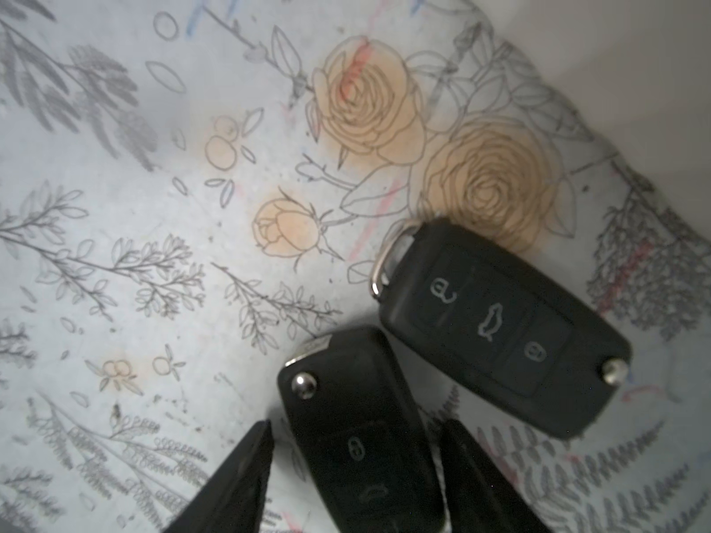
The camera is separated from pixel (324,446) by 3in.
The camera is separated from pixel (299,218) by 3in.
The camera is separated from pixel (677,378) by 4in.
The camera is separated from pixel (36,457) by 4in.
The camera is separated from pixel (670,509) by 4in.
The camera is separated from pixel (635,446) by 4in.
